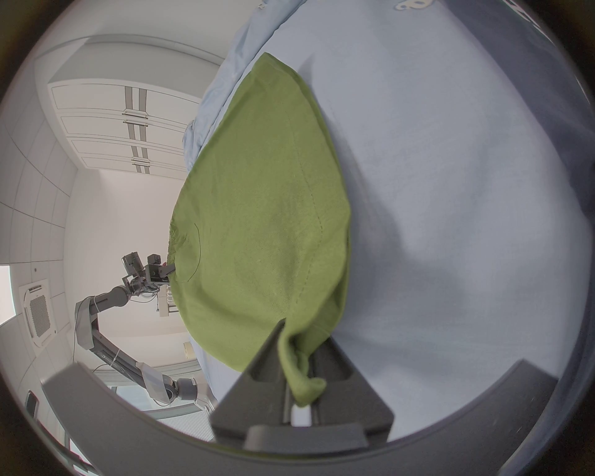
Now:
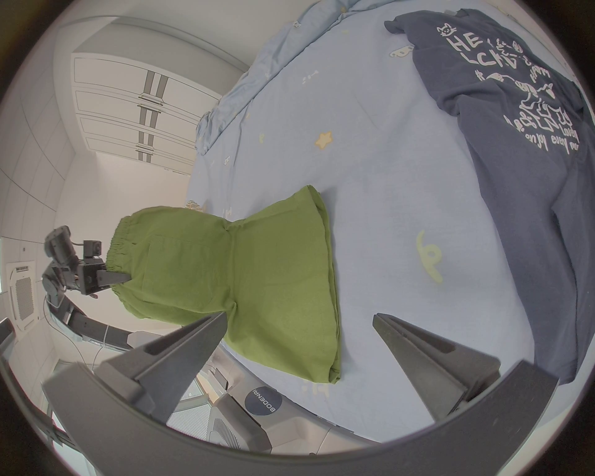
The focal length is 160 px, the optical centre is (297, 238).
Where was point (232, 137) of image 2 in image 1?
hidden
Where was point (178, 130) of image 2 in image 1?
[169, 141]
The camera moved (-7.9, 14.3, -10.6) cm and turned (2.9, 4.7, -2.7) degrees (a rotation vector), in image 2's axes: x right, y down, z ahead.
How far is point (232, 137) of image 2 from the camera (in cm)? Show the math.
In image 1: hidden, so can't triangulate
Depth ≈ 55.7 cm
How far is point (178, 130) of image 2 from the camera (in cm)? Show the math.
In image 1: (169, 141)
Lens distortion: too large to triangulate
Depth ≈ 120.0 cm
